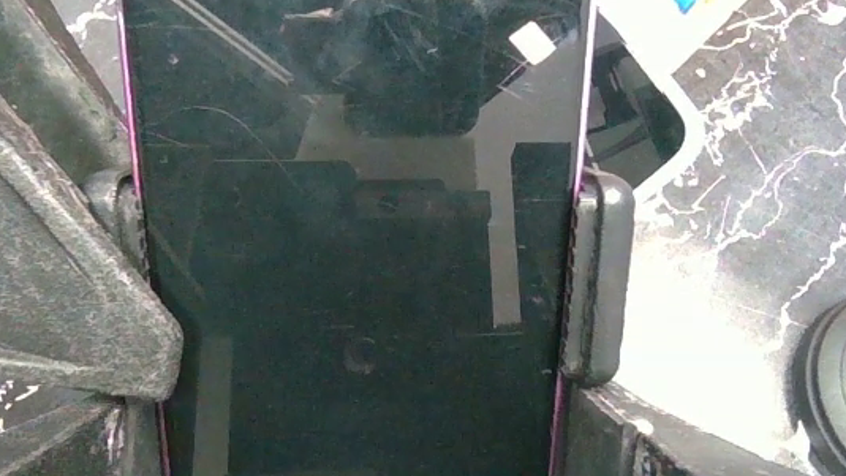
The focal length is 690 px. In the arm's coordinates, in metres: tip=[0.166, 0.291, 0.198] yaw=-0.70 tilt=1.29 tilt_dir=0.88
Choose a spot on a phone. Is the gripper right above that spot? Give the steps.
Phone: pixel (358, 32)
Where the gripper would land: (366, 366)
Error right in the image ≈ 0.004 m
Error up in the image ≈ 0.026 m
Image right, in the arm's axes = (cos(yaw), sin(yaw)) = (cos(-0.70), sin(-0.70)) = (0.765, -0.644)
Image up, in the arm's axes = (-sin(yaw), cos(yaw)) = (0.644, 0.765)
Move = error right × image right + error up × image up = 0.004 × (0.765, -0.644) + 0.026 × (0.644, 0.765) = (0.020, 0.017) m
New position = tip + move = (0.166, 0.291) + (0.020, 0.017) = (0.186, 0.308) m
Distance to move = √(0.020² + 0.017²) = 0.026 m
Lined up (within 0.02 m)? 0.026 ≥ 0.02, so no
